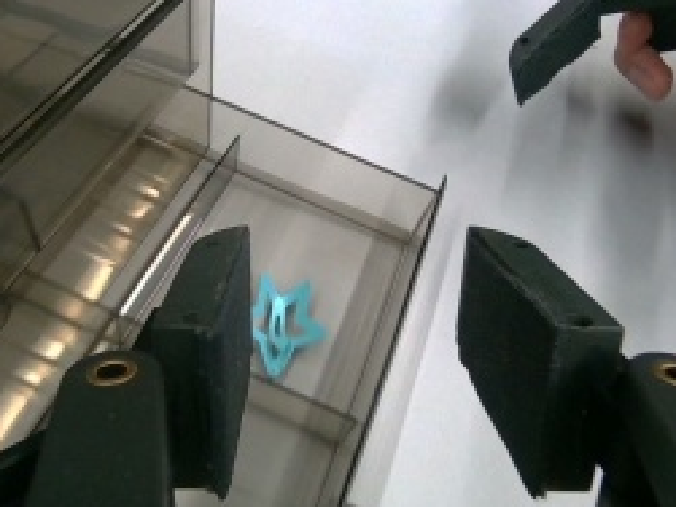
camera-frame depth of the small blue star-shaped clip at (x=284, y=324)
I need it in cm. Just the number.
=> 16.9
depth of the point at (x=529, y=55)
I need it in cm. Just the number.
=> 20.0
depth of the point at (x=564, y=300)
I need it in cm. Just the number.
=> 7.5
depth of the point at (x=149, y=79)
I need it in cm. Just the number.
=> 14.8
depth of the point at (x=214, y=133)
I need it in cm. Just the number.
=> 19.0
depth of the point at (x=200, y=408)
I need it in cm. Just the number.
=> 7.3
